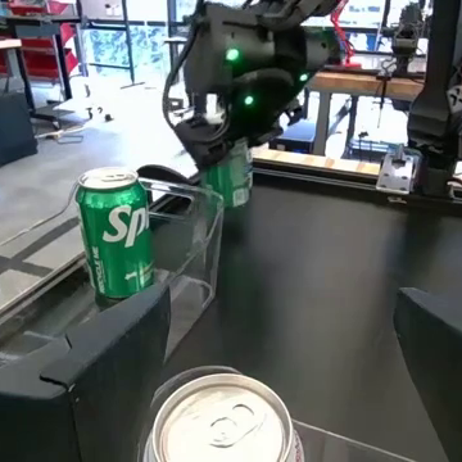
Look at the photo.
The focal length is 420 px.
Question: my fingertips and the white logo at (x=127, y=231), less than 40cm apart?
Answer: Yes

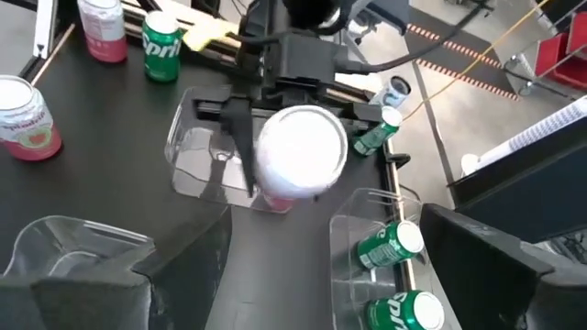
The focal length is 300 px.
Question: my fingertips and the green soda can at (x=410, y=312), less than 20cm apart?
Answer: No

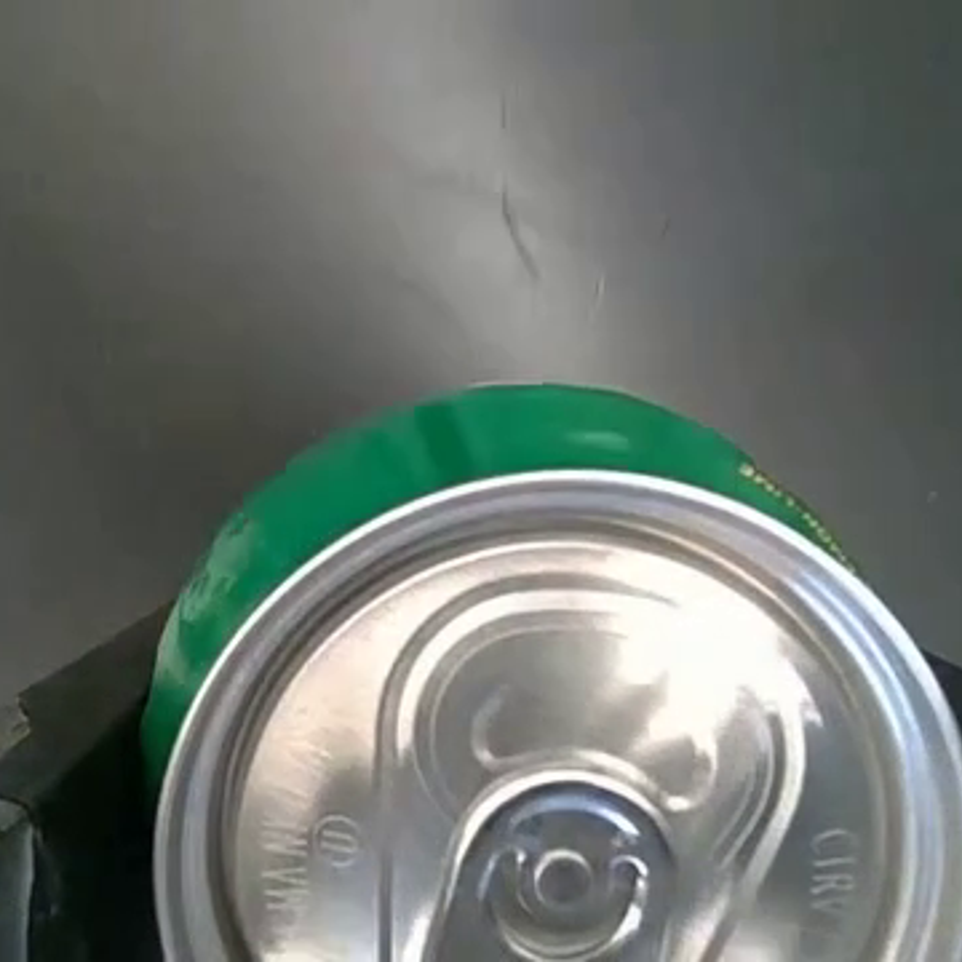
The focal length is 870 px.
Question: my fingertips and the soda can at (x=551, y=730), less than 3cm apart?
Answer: No

